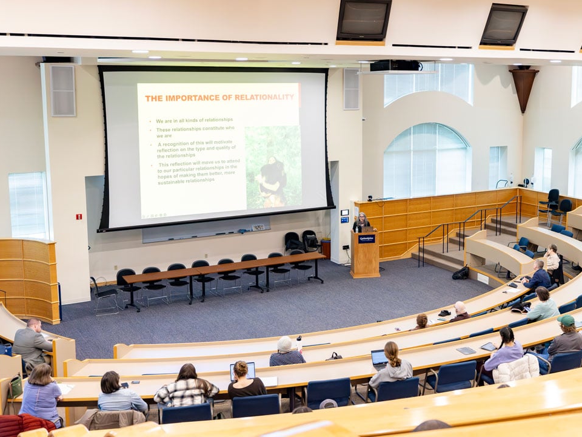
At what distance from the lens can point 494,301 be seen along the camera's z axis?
32.7ft

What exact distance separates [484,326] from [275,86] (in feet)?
25.1

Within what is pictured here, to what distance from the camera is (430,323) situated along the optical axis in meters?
9.02

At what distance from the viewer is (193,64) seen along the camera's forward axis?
12915 mm

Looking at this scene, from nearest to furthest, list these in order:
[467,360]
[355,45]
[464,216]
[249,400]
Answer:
1. [249,400]
2. [467,360]
3. [355,45]
4. [464,216]

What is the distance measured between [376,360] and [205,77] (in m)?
8.24

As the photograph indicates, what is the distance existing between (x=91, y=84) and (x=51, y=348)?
6.04 m

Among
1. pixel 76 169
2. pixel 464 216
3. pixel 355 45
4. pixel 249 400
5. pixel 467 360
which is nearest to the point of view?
pixel 249 400

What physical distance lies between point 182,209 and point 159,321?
261 cm

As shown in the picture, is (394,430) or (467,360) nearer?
(394,430)

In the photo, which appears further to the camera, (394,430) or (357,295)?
(357,295)

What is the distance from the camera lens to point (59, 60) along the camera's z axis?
1232cm

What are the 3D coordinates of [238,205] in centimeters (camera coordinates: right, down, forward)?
(-114, -28, 1399)

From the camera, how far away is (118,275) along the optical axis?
510 inches

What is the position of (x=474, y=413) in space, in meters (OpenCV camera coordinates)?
(0.45, 0.48, 1.55)

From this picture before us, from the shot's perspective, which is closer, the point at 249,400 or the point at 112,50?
the point at 249,400

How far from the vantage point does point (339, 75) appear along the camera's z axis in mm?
14788

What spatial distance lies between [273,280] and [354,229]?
2.19 metres

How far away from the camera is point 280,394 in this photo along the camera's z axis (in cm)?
686

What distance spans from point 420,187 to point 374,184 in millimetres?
1650

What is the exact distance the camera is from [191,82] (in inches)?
519

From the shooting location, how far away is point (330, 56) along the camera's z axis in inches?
348

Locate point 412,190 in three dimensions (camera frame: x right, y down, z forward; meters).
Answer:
(3.40, -0.79, 17.67)
